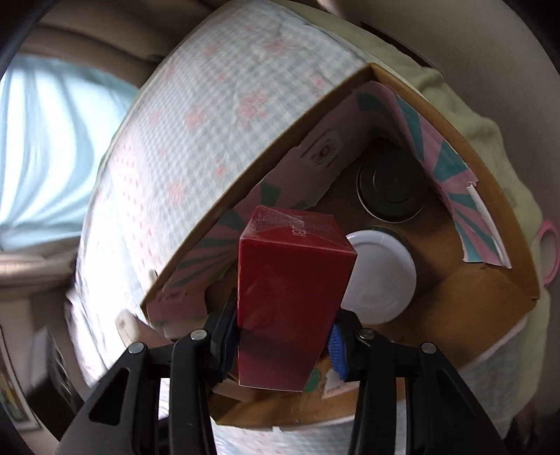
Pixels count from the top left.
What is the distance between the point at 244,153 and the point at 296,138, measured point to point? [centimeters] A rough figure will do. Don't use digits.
fourteen centimetres
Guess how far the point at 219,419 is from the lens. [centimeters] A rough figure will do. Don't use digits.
seventeen centimetres
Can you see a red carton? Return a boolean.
true
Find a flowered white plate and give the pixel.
no flowered white plate in this image
